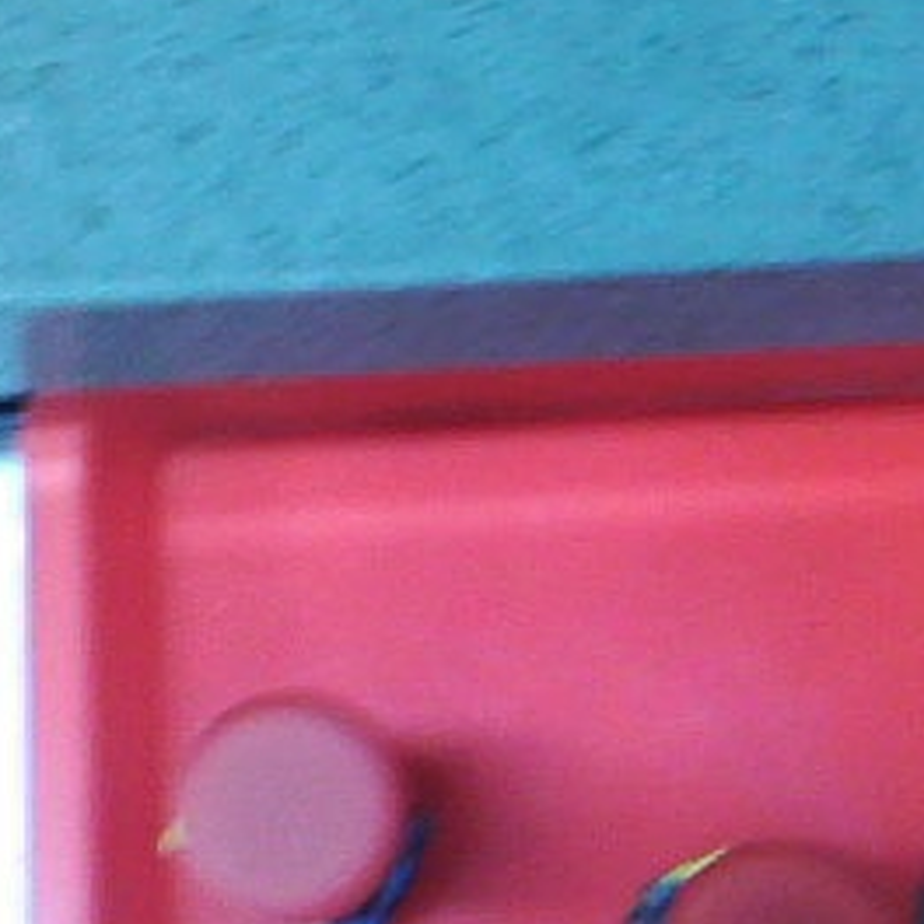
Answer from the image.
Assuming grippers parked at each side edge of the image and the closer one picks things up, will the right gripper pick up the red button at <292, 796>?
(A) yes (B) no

B

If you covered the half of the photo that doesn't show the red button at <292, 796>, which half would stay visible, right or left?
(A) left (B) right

A

